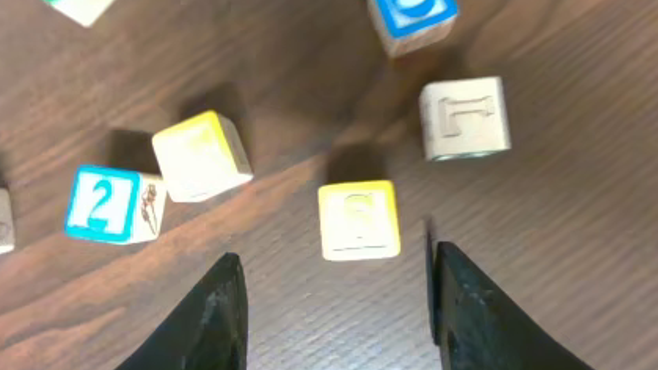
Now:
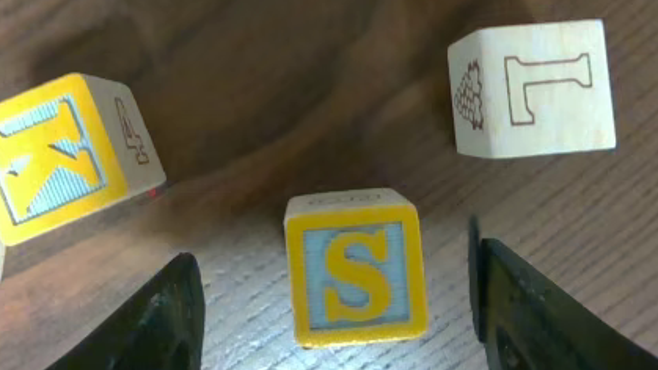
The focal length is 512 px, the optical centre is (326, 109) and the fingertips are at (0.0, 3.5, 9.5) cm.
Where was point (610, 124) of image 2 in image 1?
[505, 135]
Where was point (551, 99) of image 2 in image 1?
[468, 122]
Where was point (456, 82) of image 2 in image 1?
[422, 116]
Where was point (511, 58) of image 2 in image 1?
[443, 100]
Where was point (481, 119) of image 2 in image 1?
[430, 134]
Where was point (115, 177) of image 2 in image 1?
[227, 174]
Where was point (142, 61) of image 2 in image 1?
[240, 108]
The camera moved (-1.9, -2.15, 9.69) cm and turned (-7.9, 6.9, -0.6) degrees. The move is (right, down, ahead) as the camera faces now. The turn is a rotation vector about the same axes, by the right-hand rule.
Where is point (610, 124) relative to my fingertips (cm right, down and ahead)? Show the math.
Same point in image 1: (505, 135)
Lens distortion: small
Corrected for the turn = (505, 135) rotated by (7.9, -6.9, 0.6) degrees = (439, 66)
Parallax in x = 439 - 610 = -171 px
Pixels from centre = 439 - 326 = 113 px
Depth = (focal length * move right - pixels from centre * move ahead) / parallax = (512 * (-1.9) - 113 * 9.69) / (-171) = (-972.8 - 1094.97) / (-171) = -2067.77 / (-171) = 12.1 cm
Right of the camera = (x - centre x) * depth / focal length = (610 - 326) * 12.1 / 512 = 6.7 cm
Down from the camera = (y - centre y) * depth / focal length = (124 - 109) * 12.1 / 512 = 0.4 cm
Offset = (right, down, depth) - fingertips = (6.7, 0.4, 12.1) - (0.0, 3.5, 9.5) = (6.7, -3.1, 2.6) cm
Is that point where the fingertips would close? no
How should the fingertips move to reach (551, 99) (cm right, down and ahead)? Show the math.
Same point in image 1: (468, 122)
Lens distortion: small
Corrected for the turn = (468, 122) rotated by (7.9, -6.9, 0.6) degrees = (404, 53)
Parallax in x = 404 - 551 = -147 px
Pixels from centre = 404 - 326 = 78 px
Depth = (focal length * move right - pixels from centre * move ahead) / parallax = (512 * (-1.9) - 78 * 9.69) / (-147) = (-972.8 - 755.82) / (-147) = -1728.62 / (-147) = 11.8 cm
Right of the camera = (x - centre x) * depth / focal length = (551 - 326) * 11.8 / 512 = 5.2 cm
Down from the camera = (y - centre y) * depth / focal length = (99 - 109) * 11.8 / 512 = -0.2 cm
Offset = (right, down, depth) - fingertips = (5.2, -0.2, 11.8) - (0.0, 3.5, 9.5) = (5.2, -3.7, 2.3) cm
Is that point where the fingertips would close? no
